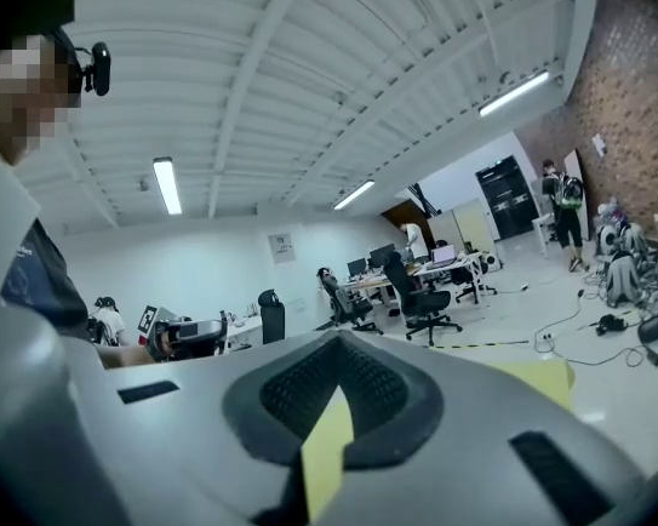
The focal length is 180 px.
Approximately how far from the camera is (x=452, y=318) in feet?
7.253

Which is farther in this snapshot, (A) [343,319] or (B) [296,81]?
(A) [343,319]

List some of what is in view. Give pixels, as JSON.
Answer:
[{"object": "yellow table", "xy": [542, 378]}]

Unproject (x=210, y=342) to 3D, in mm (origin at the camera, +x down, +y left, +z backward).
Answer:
(134, 196, -267)

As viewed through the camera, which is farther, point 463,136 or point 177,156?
point 463,136

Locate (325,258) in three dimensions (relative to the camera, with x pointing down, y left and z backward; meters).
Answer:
(-0.101, 0.089, -4.424)

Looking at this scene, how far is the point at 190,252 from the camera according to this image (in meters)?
2.886

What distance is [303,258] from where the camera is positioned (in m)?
4.069

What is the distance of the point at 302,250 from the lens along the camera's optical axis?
4095 mm

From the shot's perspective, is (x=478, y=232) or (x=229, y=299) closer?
(x=229, y=299)

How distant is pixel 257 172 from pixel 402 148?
274.8 centimetres

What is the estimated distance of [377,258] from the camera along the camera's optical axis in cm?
368.5

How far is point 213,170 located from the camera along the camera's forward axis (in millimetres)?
2006

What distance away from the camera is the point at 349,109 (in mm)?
1833

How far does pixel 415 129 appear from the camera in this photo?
2440mm

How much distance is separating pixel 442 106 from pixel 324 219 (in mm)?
3590

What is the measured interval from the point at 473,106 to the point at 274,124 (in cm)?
318.1

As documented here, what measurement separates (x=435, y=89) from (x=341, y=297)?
3.269 meters
